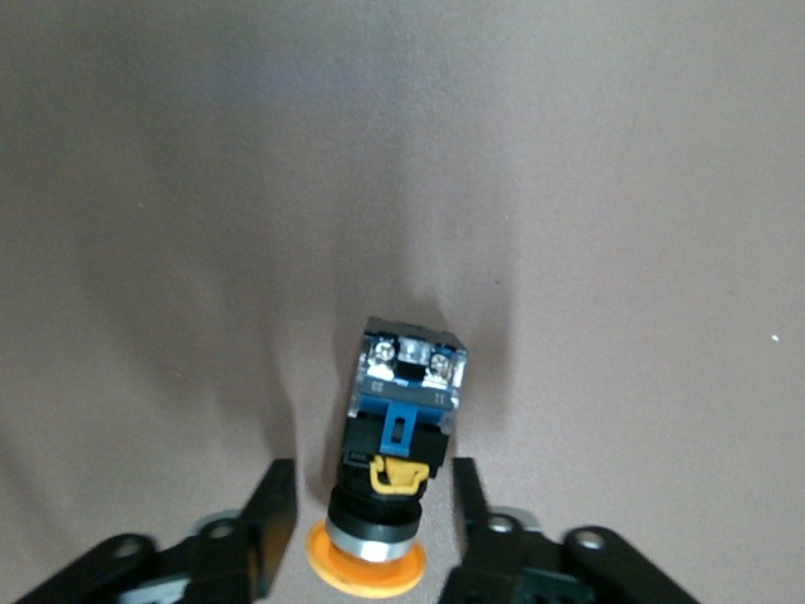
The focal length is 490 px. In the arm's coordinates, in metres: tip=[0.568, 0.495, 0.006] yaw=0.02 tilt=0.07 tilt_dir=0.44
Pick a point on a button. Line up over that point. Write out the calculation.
Button: pixel (400, 428)
Where the gripper would land: (373, 481)
Gap right in the image ≈ 0.008 m
Gap up in the image ≈ 0.028 m
Image right, in the arm's axes = (cos(yaw), sin(yaw)) = (cos(0.02), sin(0.02)) = (1.000, 0.020)
Image up, in the arm's axes = (-sin(yaw), cos(yaw)) = (-0.020, 1.000)
Move = gap right × image right + gap up × image up = 0.008 × (1.000, 0.020) + 0.028 × (-0.020, 1.000) = (0.007, 0.028) m
Goal = tip + move = (0.568, 0.495) + (0.007, 0.028) = (0.575, 0.523) m
Length of the move = √(0.007² + 0.028²) = 0.029 m
Lined up before the move (within 0.02 m)? 0.029 ≥ 0.02, so no
